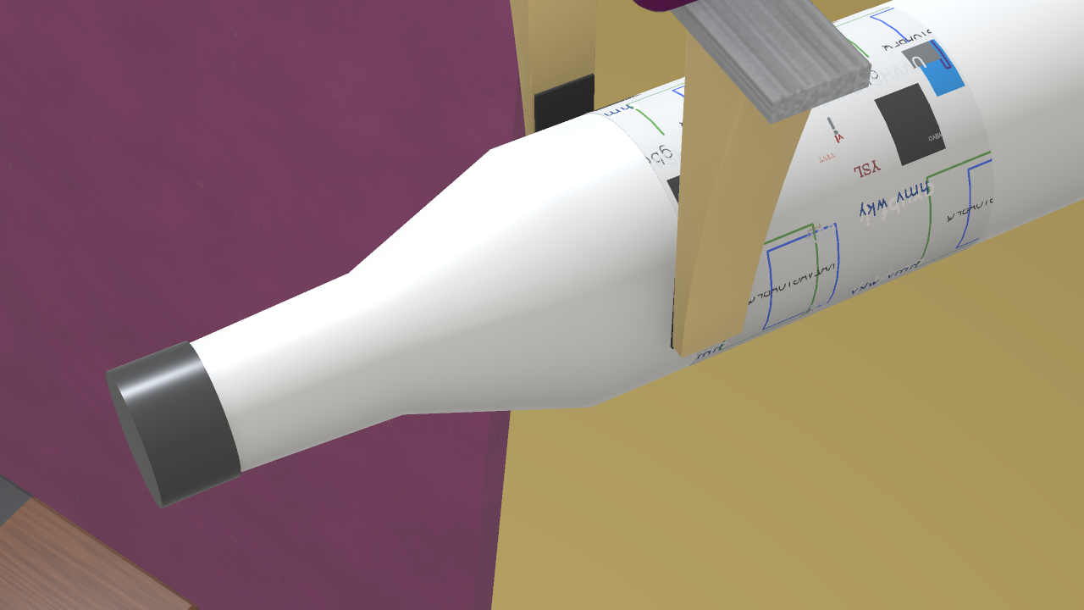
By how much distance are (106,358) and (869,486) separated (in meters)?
0.715

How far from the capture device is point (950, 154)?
1.387ft

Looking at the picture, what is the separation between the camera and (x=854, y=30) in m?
0.434

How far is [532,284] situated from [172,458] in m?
0.080

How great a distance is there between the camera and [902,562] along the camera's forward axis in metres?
1.581

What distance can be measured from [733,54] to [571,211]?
0.254 ft

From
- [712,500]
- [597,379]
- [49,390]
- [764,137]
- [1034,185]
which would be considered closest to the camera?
[764,137]

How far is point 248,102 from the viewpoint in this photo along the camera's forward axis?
2.950ft

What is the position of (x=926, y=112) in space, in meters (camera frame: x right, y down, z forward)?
(0.083, -0.042, 0.421)

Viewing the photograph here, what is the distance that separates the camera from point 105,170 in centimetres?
101.9

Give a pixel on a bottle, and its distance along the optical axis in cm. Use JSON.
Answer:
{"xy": [597, 248], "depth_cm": 39.7}

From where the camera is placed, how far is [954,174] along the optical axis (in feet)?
1.392

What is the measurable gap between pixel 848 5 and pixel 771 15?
1.711m

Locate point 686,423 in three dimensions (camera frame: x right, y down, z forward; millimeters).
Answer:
(122, 100, 1654)

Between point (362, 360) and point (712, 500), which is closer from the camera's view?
point (362, 360)

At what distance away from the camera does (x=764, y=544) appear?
1.583 meters

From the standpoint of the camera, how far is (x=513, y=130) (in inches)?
31.50

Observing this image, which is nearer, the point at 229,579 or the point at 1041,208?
the point at 1041,208
